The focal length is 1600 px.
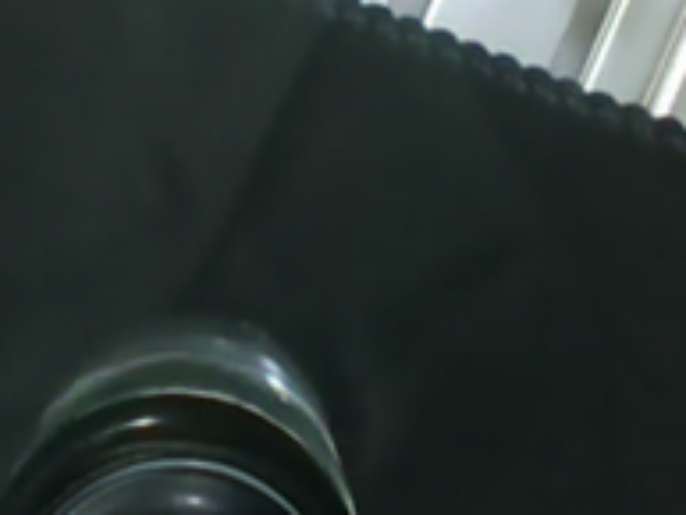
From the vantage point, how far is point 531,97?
1.213ft

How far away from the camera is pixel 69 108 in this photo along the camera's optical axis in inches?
14.11

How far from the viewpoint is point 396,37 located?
0.365 metres

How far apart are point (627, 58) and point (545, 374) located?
0.075 m

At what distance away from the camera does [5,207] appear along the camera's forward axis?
1.178 ft

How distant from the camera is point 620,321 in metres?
0.377

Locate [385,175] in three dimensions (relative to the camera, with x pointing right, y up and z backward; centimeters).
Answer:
(1.0, 1.9, -36.8)

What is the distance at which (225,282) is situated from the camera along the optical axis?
366 mm

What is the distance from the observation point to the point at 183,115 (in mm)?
362

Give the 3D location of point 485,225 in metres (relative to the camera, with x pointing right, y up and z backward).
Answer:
(0.032, 0.007, -0.372)

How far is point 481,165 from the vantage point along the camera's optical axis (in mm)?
370

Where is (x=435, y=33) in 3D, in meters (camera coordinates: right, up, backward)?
(0.021, 0.051, -0.367)

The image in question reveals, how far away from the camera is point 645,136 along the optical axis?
373 millimetres
